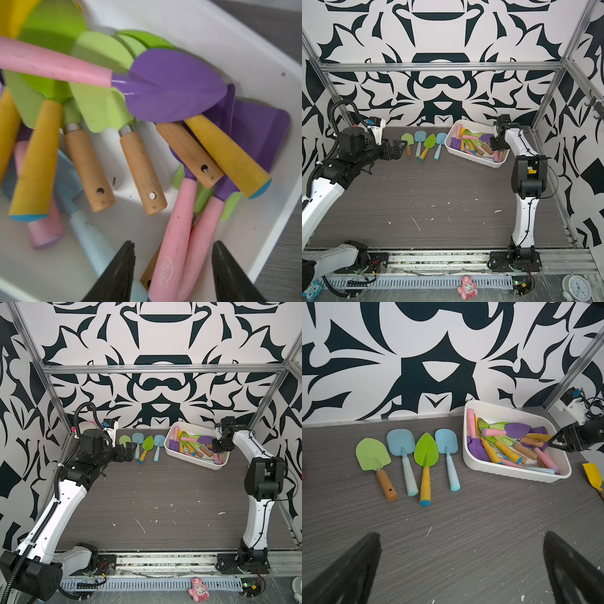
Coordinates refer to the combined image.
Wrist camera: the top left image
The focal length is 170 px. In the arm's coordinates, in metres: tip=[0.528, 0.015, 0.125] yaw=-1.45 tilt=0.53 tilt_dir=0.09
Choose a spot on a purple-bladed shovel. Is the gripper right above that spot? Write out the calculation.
Purple-bladed shovel: pixel (173, 86)
Spot straight below the gripper: (175, 214)
Offset right in the picture ≈ -0.003 m
Offset up in the picture ≈ 0.109 m
Picture right, in the arm's axes = (cos(yaw), sin(yaw)) = (cos(-1.45), sin(-1.45)) = (0.121, -0.993)
Picture up, in the arm's axes = (-sin(yaw), cos(yaw)) = (0.993, 0.121)
Move = offset right × picture right + offset up × picture up = -0.003 × (0.121, -0.993) + 0.109 × (0.993, 0.121) = (0.108, 0.016) m
Goal = tip + move = (0.528, 0.015) + (0.108, 0.016) = (0.636, 0.031) m
Length of the move = √(0.108² + 0.016²) = 0.109 m
Lined up (within 0.02 m)? 0.109 ≥ 0.02, so no
